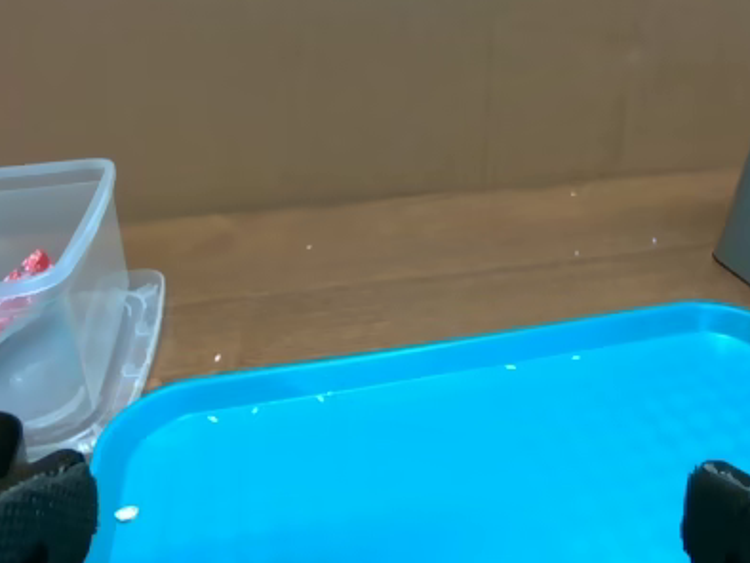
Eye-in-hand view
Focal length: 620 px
Estimate the distance between the fingertips and the teal tray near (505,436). Give it in meters. 0.253
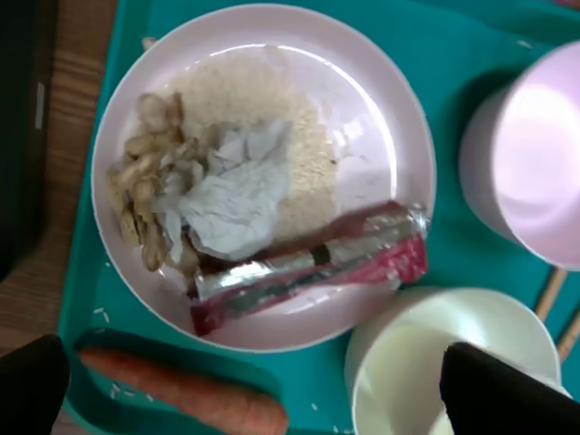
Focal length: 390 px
Estimate the distance between the fingertips and the white plate near (400,134). Give it in meters. 0.177
